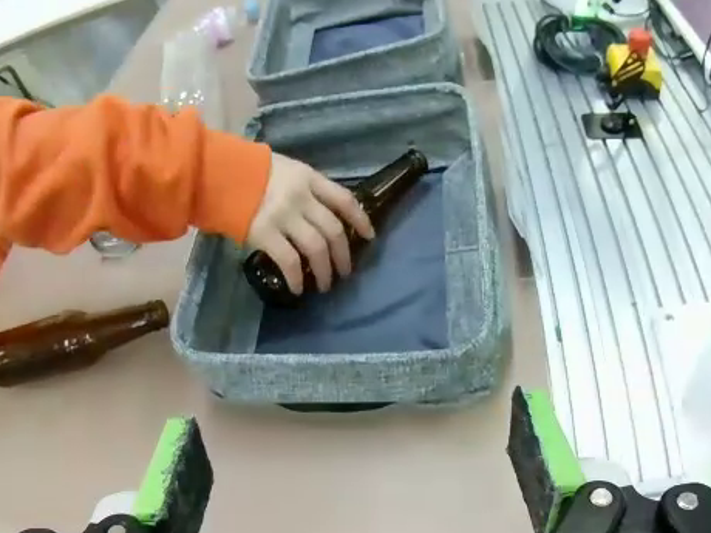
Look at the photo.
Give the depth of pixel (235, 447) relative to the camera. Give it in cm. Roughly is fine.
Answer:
40 centimetres.
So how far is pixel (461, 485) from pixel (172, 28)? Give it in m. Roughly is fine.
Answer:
0.91 metres.
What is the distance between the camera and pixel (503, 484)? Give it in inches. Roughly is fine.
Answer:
13 inches.
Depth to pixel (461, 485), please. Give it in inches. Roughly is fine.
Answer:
14 inches.
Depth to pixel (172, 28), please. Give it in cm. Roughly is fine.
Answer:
92 centimetres.
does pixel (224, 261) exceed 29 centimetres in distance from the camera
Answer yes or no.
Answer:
Yes.
